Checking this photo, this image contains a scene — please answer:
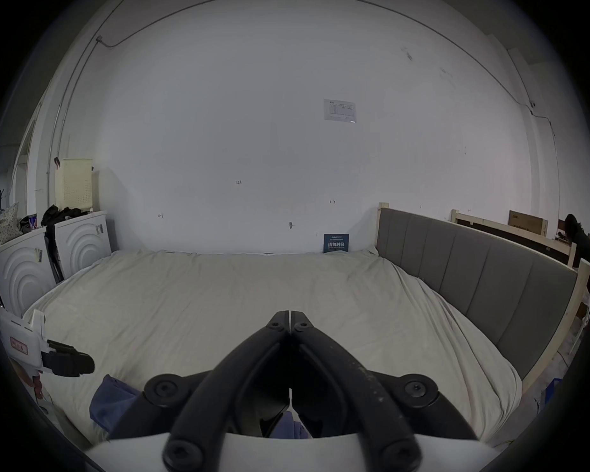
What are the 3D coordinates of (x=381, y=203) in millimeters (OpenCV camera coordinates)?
(571, -212, 1102)

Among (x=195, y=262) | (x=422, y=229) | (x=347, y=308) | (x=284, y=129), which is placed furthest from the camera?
(x=284, y=129)

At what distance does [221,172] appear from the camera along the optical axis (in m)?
1.07

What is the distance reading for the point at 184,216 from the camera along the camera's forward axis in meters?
1.12

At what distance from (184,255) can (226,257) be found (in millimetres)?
294

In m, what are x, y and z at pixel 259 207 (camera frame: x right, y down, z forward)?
(-0.227, -0.181, 1.135)

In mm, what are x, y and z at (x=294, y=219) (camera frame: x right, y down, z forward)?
(-5, -109, 1163)

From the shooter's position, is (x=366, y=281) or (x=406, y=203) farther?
(x=406, y=203)

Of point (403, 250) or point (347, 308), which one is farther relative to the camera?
point (403, 250)

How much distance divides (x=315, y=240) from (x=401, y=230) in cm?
55.8

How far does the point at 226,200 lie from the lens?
1.11m

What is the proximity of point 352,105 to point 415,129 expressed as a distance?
551mm

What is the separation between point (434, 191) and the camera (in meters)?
1.16

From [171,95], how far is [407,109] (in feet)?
6.01

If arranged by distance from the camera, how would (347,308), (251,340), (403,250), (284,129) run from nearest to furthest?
(251,340) → (347,308) → (403,250) → (284,129)

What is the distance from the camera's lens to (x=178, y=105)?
0.92m

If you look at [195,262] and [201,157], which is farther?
[201,157]

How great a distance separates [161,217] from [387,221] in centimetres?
154.8

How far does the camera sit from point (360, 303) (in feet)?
1.92

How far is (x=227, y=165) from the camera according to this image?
1.06 meters

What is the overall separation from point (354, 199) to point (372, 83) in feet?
3.04

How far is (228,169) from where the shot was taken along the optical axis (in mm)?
1067

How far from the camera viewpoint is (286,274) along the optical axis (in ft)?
2.77
